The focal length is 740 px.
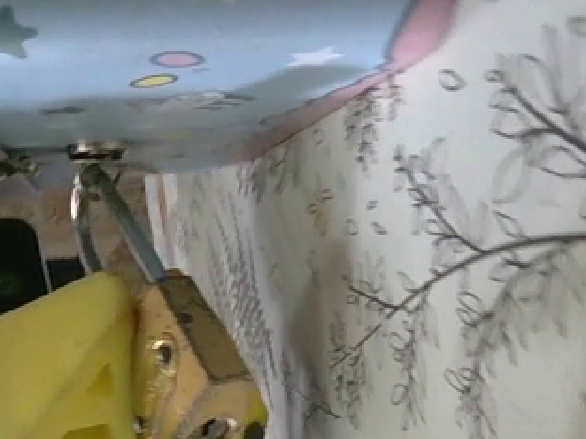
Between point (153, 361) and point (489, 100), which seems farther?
point (153, 361)

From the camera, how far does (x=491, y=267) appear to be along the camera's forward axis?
90 mm

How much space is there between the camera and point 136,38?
0.292 feet

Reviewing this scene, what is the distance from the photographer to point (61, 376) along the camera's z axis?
132 millimetres

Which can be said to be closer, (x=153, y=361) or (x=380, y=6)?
(x=380, y=6)

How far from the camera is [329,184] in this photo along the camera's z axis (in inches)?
5.89

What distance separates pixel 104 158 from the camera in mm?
157

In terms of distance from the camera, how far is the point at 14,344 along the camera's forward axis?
141mm

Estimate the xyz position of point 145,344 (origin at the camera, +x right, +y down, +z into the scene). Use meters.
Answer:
(-0.026, 0.022, 0.132)

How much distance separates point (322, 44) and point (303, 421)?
0.435 ft

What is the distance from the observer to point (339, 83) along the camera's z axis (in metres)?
0.11

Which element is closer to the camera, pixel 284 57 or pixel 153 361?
pixel 284 57

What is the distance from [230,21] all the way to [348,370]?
0.287 ft

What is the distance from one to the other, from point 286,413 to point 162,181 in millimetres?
324

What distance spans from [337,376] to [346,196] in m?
0.04

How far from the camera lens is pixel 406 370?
12.1cm

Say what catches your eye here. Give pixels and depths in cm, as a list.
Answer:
- keyhole [203,436]: 12.5 cm

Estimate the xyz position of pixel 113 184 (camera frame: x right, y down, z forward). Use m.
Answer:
(-0.037, -0.007, 0.159)
